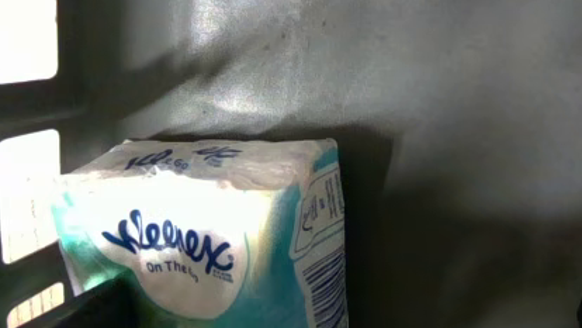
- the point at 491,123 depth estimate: 0.088 m
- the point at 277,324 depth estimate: 0.082 m
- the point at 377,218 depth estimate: 0.101 m
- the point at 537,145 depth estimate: 0.087 m
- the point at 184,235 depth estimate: 0.082 m
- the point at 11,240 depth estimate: 0.096 m
